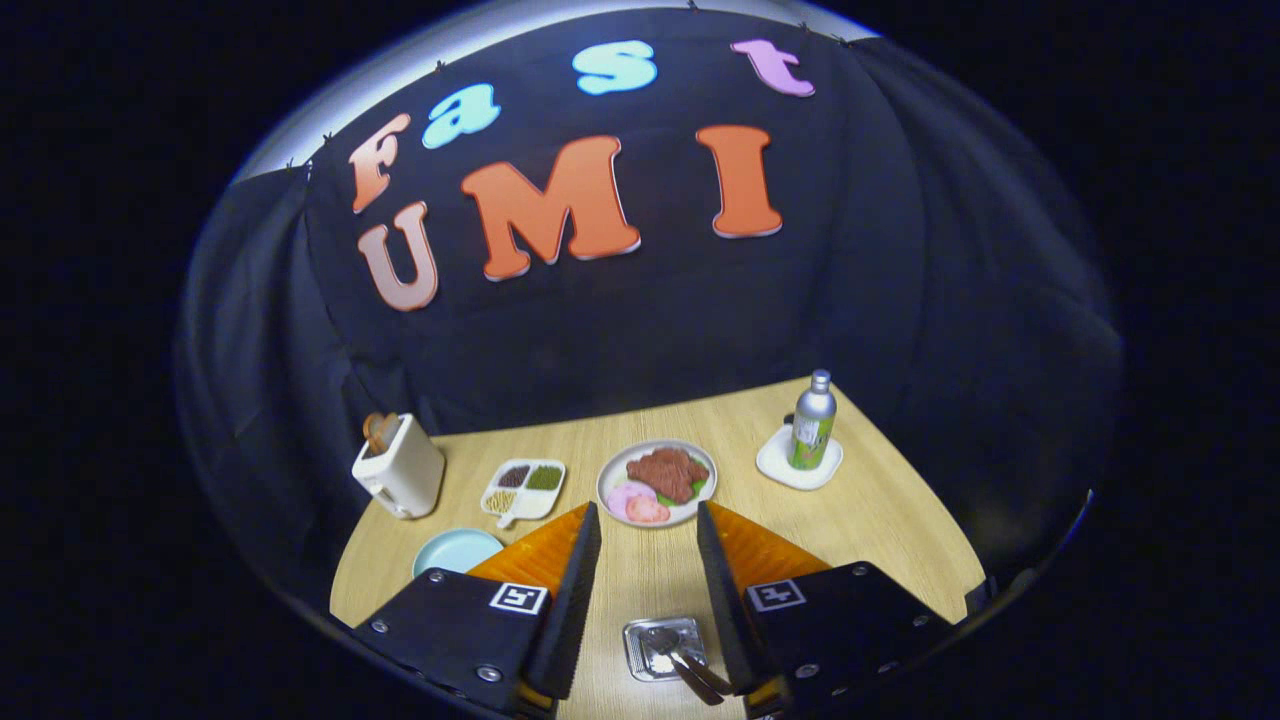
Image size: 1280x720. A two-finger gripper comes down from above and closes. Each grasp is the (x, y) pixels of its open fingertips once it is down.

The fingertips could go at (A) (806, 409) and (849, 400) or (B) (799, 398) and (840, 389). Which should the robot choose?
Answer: B

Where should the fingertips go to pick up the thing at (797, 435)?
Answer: [[795, 394], [836, 384]]

